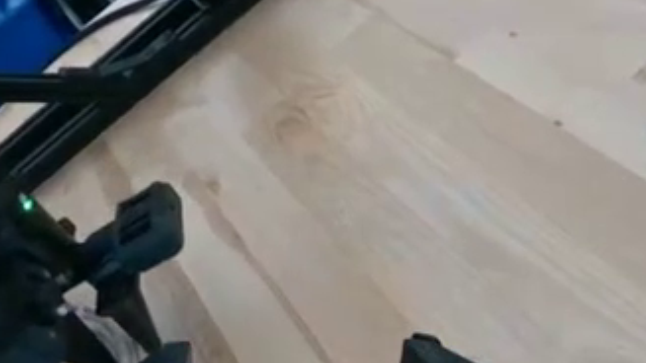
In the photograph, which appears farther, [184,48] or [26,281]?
[184,48]

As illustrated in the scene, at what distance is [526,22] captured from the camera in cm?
45.9

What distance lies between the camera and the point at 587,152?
38.2 centimetres

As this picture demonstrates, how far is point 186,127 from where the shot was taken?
0.54 m

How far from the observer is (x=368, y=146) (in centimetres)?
44.6

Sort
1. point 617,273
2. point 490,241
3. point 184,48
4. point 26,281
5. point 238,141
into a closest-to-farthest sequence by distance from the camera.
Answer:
1. point 26,281
2. point 617,273
3. point 490,241
4. point 238,141
5. point 184,48

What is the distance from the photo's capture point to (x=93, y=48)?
66.0cm

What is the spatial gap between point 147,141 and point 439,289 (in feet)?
0.99

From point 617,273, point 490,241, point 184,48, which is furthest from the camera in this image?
point 184,48

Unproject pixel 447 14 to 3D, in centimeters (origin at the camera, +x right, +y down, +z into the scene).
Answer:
(8.7, -11.9, 49.4)

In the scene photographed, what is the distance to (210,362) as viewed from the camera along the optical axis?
0.39 metres

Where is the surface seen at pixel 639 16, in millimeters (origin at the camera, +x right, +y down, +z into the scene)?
(187, -97, 427)

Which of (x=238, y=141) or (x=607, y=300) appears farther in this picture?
(x=238, y=141)

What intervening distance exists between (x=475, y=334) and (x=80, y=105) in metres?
0.42

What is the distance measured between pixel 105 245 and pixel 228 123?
19.0 cm

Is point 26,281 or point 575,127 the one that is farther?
point 575,127

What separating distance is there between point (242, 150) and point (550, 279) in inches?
9.62

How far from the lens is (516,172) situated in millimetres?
391

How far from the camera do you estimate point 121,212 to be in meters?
0.36

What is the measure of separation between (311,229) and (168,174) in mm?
152

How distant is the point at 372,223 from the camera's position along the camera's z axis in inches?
16.01

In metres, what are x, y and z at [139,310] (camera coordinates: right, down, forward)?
(-0.115, 0.080, 0.381)

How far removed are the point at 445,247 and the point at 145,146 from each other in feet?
0.94
